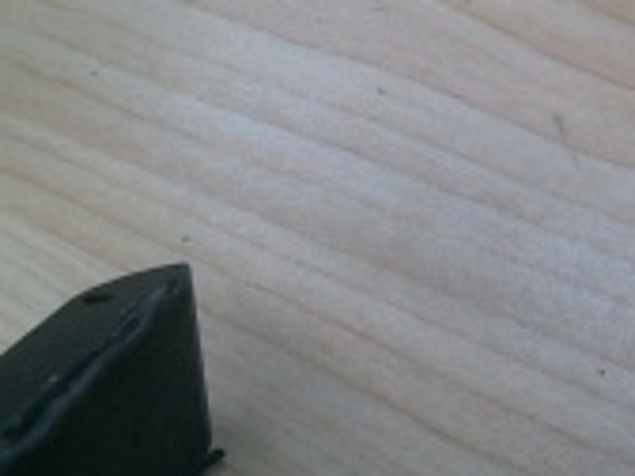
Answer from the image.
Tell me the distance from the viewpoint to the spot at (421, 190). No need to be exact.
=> 0.12 meters
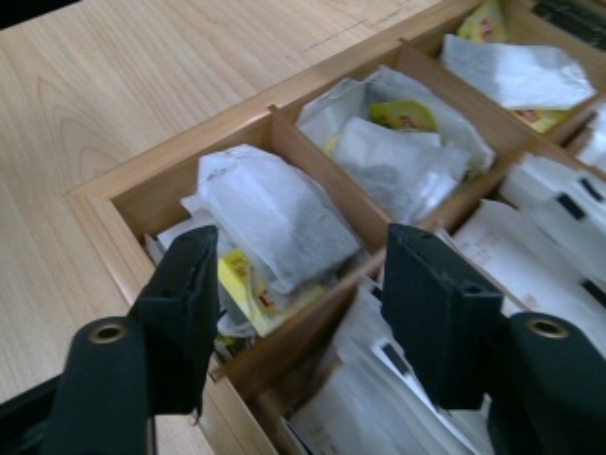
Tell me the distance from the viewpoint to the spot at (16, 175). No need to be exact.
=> 0.22 meters
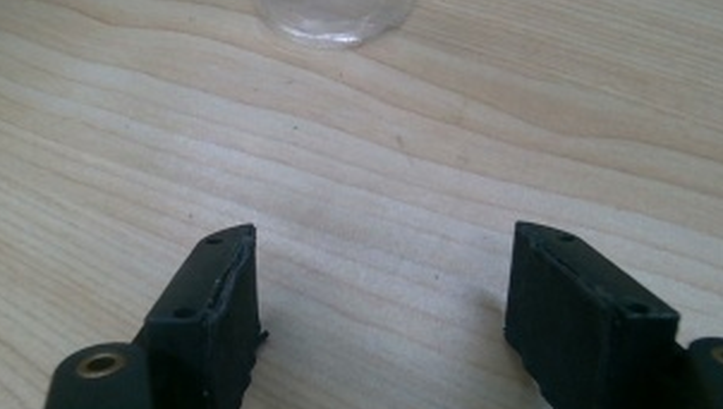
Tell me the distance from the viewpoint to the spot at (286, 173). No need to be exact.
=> 0.13 meters
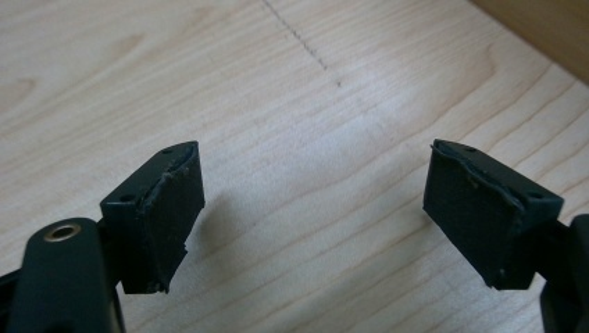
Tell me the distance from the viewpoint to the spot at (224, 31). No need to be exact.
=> 0.14 meters
